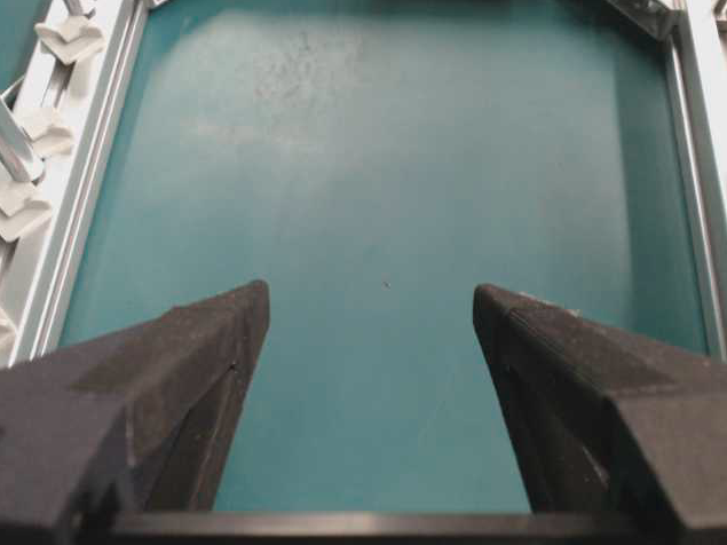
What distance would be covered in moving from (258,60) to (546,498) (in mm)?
257

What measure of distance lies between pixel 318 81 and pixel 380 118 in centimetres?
3.4

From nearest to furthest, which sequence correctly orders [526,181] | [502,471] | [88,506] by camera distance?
[88,506], [502,471], [526,181]

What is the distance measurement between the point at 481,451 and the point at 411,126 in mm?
141

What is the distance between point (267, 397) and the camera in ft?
0.86

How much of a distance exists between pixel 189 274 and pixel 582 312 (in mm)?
152

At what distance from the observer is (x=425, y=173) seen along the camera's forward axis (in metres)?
0.30

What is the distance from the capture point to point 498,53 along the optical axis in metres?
0.34

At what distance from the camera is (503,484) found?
0.827 ft

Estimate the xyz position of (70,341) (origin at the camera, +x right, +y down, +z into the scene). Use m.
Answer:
(-0.109, 0.026, 0.268)

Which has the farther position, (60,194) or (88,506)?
(60,194)

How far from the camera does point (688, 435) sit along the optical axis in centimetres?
8.8

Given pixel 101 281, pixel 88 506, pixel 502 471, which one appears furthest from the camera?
pixel 101 281

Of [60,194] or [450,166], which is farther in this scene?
[450,166]

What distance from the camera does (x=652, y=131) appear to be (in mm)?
319

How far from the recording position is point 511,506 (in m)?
0.25

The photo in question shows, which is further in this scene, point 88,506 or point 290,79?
point 290,79

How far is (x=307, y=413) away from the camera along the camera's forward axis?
0.26m

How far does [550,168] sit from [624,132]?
0.131 ft

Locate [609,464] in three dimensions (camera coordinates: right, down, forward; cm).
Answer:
(3.2, 2.5, 9.5)

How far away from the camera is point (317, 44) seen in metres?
0.33

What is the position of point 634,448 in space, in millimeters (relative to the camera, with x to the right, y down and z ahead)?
(33, 21, 88)
